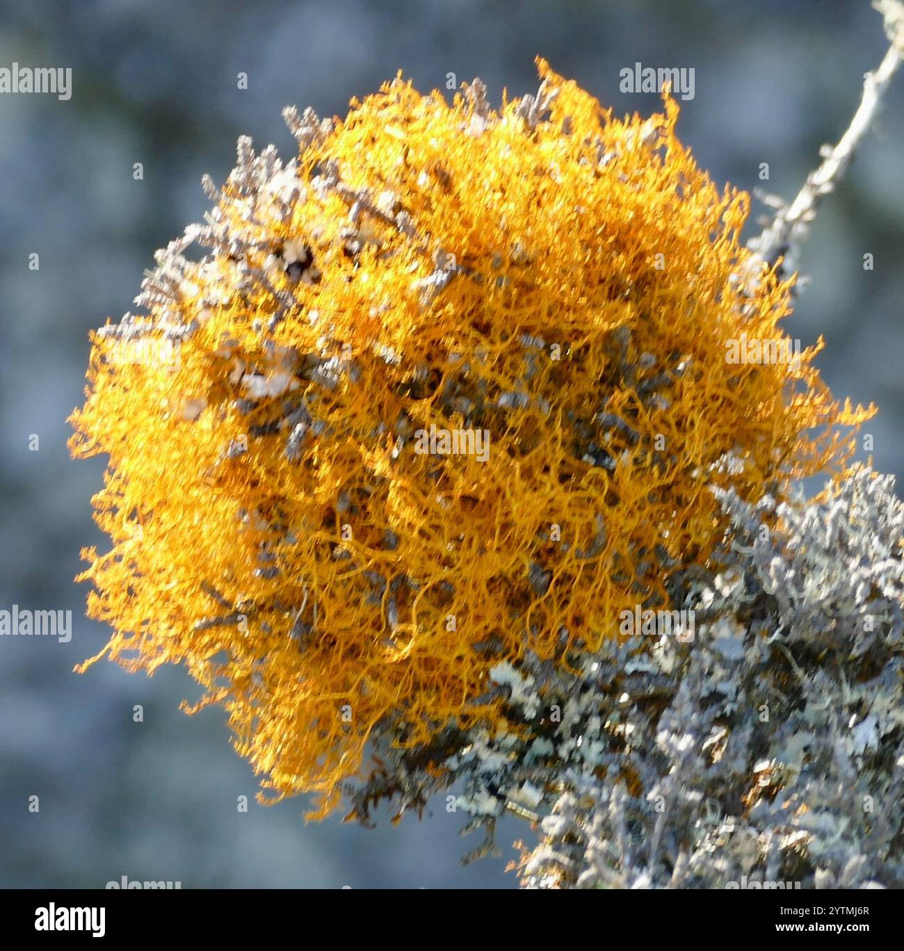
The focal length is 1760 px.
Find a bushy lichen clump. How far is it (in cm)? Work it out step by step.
Pixel: (398, 348)
Edge pixels: (113, 656), (740, 194)
Size in the image = sqrt((740 - 113)^2 + (656 - 194)^2) = 779 px
Actual size: about 5.5 cm
Distance from the camera = focal length * actual size / size in the image = 1760 * 5.5 / 779 = 12.4 cm
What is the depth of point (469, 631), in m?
0.123
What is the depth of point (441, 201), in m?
0.120
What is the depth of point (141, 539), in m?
0.130
